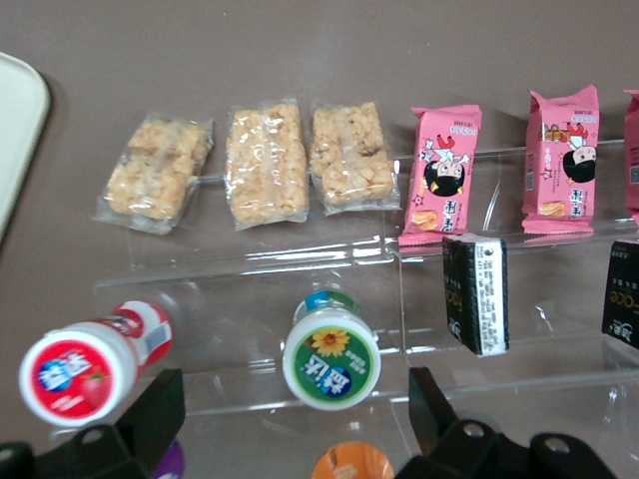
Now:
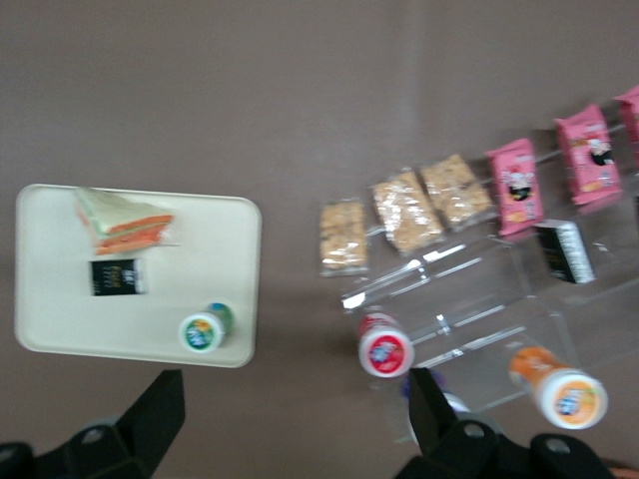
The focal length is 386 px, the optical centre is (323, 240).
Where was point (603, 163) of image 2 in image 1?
[580, 180]
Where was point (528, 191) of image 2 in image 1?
[455, 183]
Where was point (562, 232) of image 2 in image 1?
[481, 254]
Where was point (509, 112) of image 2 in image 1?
[471, 72]
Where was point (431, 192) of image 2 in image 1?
[316, 146]
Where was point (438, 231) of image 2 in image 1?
[299, 204]
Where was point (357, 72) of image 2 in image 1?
out of view
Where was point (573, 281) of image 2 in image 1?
[476, 349]
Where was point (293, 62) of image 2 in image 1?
out of view
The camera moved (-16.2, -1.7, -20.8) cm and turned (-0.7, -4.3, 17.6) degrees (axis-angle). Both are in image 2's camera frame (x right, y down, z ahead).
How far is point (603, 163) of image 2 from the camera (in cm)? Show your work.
In image 1: (580, 180)
Lens distortion: small
Without the rotation = (580, 180) rotated by (0.7, 4.3, -17.6) degrees = (591, 88)
Parallax in y = 88 - 163 = -75 px
Pixels from centre = 88 - 240 = -152 px
Depth = (focal length * move down - pixels from centre * move ahead) / parallax = (386 * (-1.7) - (-152) * (-20.8)) / (-75) = (-656.2 - 3161.6) / (-75) = -3817.8 / (-75) = 50.9 cm
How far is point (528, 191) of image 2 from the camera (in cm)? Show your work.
In image 1: (455, 183)
Lens distortion: small
Without the rotation = (455, 183) rotated by (0.7, 4.3, -17.6) degrees = (463, 134)
Parallax in x = 463 - 528 = -65 px
Pixels from centre = 463 - 323 = 140 px
Depth = (focal length * move right - pixels from centre * move ahead) / parallax = (386 * (-16.2) - 140 * (-20.8)) / (-65) = (-6253.2 - (-2912)) / (-65) = -3341.2 / (-65) = 51.4 cm
